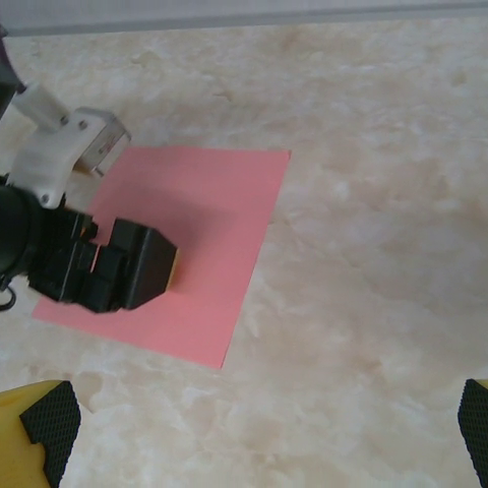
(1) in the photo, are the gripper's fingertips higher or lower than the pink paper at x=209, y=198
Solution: lower
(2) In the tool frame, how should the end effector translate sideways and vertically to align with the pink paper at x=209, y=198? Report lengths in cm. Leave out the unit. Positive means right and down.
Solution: -5.1, 4.5
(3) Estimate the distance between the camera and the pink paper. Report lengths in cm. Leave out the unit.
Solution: 36.2
